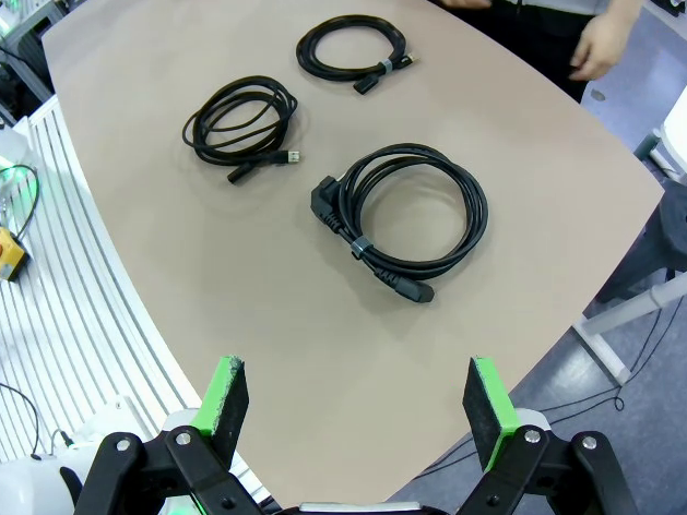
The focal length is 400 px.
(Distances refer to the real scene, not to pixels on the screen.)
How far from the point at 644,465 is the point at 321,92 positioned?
5.121 ft

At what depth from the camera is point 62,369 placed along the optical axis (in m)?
0.53

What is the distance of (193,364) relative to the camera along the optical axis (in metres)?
0.37

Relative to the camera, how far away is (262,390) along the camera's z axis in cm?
35.8

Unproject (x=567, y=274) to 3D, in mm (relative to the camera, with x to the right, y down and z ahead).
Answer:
(239, 17, 375)

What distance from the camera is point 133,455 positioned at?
8.5 centimetres

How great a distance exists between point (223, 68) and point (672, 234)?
1.20 meters

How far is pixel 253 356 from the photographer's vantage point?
14.59 inches

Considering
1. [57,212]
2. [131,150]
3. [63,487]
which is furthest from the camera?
[57,212]

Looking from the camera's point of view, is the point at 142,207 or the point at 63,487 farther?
the point at 142,207

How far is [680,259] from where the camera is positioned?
854mm

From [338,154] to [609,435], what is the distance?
1324 millimetres

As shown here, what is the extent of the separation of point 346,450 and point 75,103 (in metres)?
0.69

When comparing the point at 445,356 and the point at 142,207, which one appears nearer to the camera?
the point at 445,356

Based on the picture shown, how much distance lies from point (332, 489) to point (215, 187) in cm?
35.1

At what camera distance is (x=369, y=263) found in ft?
1.20

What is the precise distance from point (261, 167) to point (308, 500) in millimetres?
362

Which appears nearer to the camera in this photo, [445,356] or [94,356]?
[445,356]

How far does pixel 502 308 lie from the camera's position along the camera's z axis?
1.208 ft

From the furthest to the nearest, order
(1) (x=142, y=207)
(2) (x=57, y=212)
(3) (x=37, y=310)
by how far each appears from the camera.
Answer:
1. (2) (x=57, y=212)
2. (3) (x=37, y=310)
3. (1) (x=142, y=207)

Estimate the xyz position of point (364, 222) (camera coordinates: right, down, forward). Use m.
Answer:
(0.022, -0.037, 0.412)

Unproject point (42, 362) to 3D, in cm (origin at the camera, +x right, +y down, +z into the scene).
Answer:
(-53.2, 18.3, 53.2)

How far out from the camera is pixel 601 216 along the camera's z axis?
394 mm
